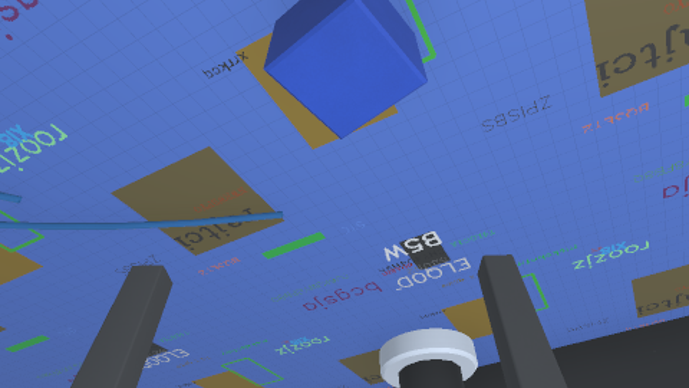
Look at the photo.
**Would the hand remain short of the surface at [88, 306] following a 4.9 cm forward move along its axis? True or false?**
true

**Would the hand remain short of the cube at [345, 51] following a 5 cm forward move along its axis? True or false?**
true

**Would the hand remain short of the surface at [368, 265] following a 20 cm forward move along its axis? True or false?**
false

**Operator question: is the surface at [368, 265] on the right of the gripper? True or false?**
true

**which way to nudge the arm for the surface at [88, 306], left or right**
left

